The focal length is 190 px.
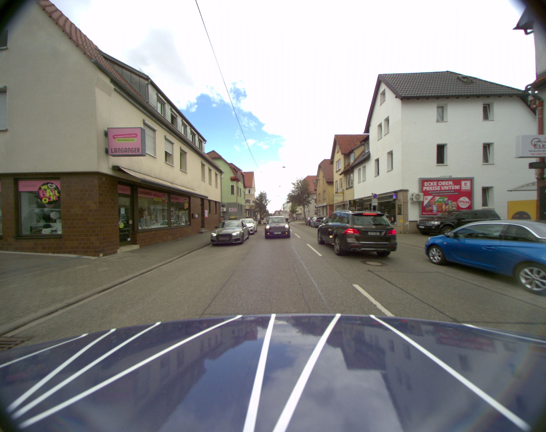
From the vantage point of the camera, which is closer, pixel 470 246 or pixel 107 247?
pixel 470 246

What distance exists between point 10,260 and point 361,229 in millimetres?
11435

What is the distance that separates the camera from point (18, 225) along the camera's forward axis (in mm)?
7059

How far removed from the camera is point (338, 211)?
2978 cm

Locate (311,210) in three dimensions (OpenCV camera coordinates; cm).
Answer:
(1051, -210, 5468)

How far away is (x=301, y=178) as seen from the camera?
3633cm

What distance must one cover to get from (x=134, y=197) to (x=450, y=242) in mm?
12232

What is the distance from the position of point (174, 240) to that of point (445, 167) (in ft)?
63.6

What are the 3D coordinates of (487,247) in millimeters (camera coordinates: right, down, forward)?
(5153, 719, 4625)

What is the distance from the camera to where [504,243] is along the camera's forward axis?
430 cm

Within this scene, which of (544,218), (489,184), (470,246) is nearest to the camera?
(470,246)

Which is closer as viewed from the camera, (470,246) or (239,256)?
(470,246)

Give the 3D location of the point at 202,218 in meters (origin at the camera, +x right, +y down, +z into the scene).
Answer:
(-6.48, -0.02, 17.40)

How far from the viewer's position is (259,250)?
9.49 meters

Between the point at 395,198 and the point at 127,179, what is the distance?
16.8 metres

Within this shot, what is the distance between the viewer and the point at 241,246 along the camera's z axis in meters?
10.8

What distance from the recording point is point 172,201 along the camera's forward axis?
12.3m

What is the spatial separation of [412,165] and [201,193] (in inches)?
648

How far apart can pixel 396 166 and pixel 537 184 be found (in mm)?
8109

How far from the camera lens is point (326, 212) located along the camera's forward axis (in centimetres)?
3603

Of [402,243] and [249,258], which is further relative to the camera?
[249,258]

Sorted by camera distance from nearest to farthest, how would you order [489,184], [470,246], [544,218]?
[470,246] → [544,218] → [489,184]

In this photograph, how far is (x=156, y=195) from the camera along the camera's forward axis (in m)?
10.6
